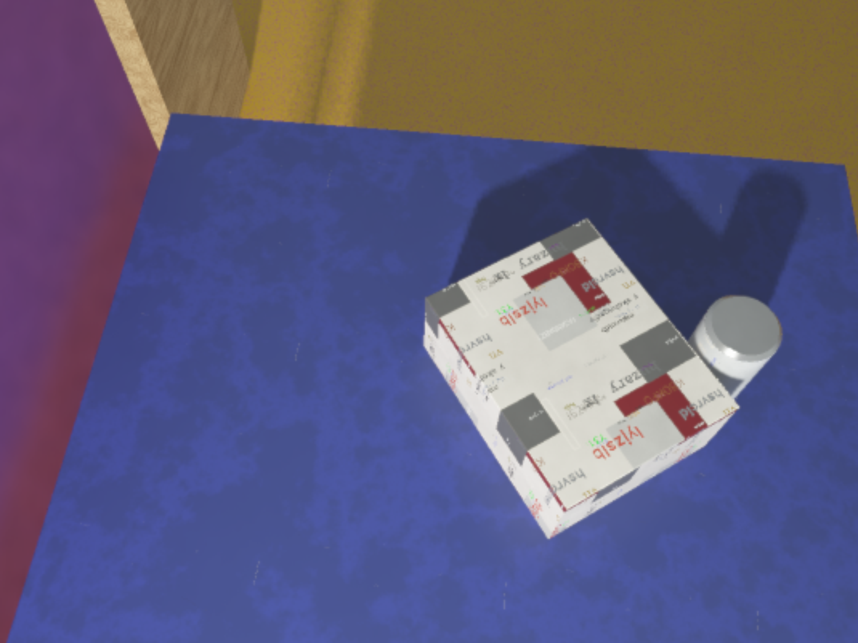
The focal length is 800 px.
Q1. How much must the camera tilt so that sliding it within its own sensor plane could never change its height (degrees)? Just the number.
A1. 29

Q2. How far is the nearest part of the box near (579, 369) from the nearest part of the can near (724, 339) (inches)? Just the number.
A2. 0.3

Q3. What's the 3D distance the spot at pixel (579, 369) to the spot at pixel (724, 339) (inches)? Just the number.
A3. 4.9

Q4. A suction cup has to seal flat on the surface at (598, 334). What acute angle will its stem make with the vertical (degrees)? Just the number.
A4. 0

